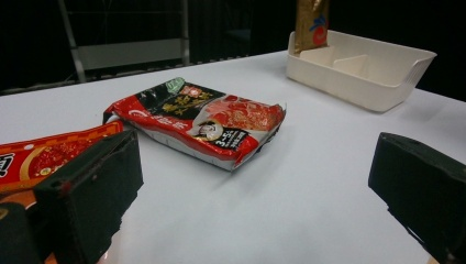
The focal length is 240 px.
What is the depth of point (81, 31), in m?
1.690
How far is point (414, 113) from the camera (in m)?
0.416
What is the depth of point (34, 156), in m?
0.234
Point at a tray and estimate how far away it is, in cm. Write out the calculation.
Location: (356, 90)
Edges: (288, 57), (417, 84)
Span in pixels = sqrt((417 - 288)**2 + (84 - 57)**2) = 132 px
Physical span ~ 23.4 cm
Depth = focal length * physical span / span in pixels = 240 * 23.4 / 132 = 42.5 cm
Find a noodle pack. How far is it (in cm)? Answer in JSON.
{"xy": [200, 122], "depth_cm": 27.4}
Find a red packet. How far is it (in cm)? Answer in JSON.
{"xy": [48, 150], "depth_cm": 24.2}
